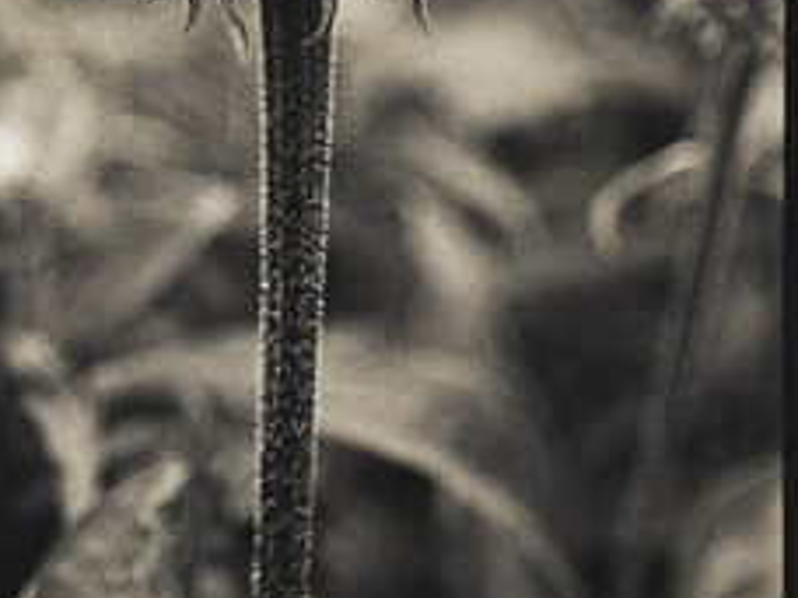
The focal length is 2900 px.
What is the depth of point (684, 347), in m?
0.467
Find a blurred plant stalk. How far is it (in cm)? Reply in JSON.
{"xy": [684, 351], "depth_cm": 46.7}
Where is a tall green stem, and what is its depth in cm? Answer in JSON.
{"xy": [285, 379], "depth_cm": 38.6}
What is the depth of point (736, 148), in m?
0.462
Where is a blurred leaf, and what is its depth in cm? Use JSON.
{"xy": [393, 428], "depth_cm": 45.3}
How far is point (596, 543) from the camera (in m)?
0.466
